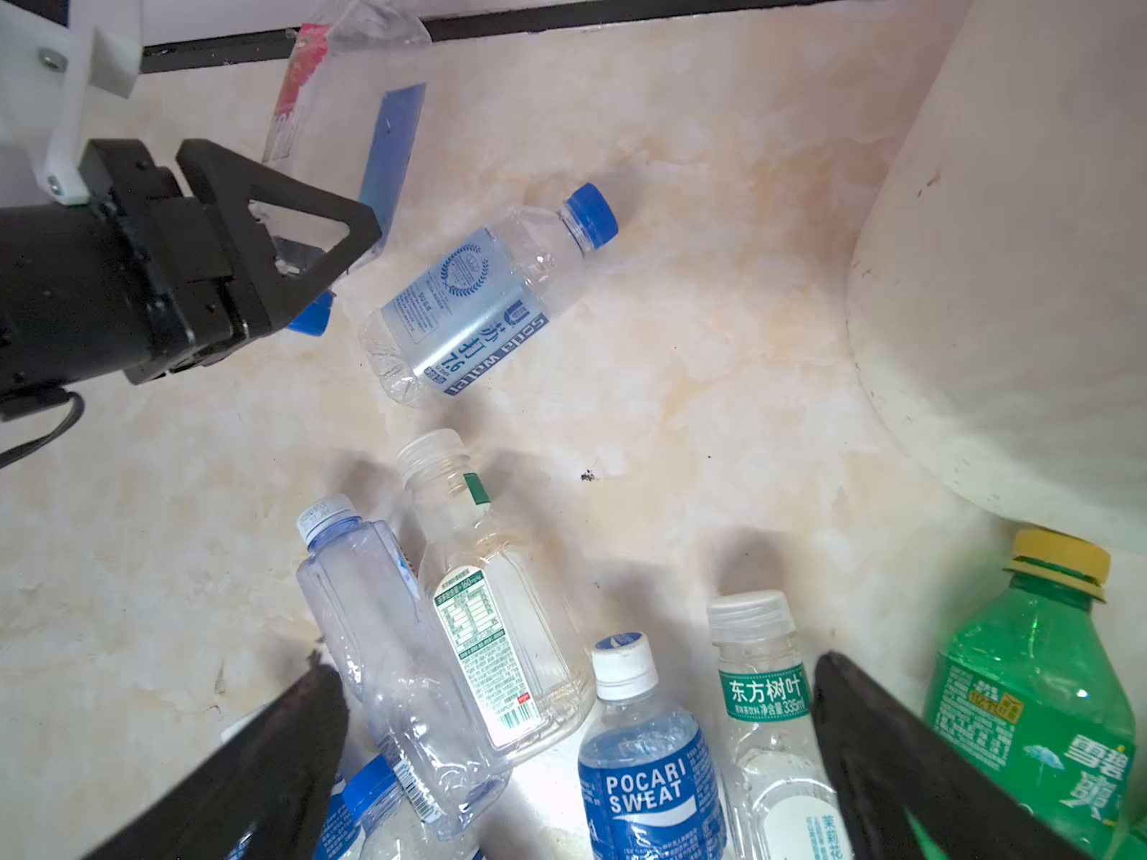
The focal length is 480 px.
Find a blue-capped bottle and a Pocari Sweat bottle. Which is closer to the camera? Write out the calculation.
Blue-capped bottle: pixel (504, 282), depth ≈ 26.3 cm
Pocari Sweat bottle: pixel (647, 775), depth ≈ 20.9 cm
Compare the depths: 20.9 < 26.3
Closer to the camera: Pocari Sweat bottle
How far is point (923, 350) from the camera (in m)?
0.185
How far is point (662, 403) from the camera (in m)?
0.289
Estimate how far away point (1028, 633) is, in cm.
19.9
